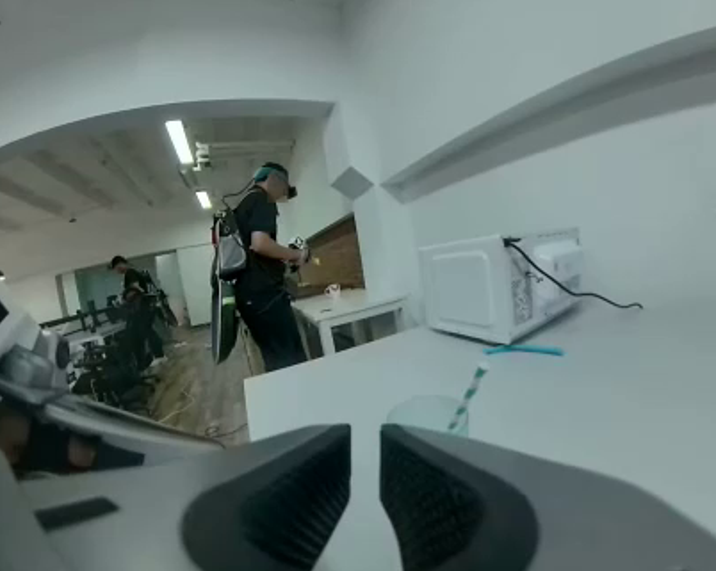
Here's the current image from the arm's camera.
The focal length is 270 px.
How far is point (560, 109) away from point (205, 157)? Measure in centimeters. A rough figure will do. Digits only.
380
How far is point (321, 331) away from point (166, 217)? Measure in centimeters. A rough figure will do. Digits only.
520
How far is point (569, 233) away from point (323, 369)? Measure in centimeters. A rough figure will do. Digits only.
78
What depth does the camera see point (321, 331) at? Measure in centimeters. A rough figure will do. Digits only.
134
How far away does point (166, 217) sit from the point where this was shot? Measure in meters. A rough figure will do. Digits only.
4.67
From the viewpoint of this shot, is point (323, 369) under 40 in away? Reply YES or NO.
YES
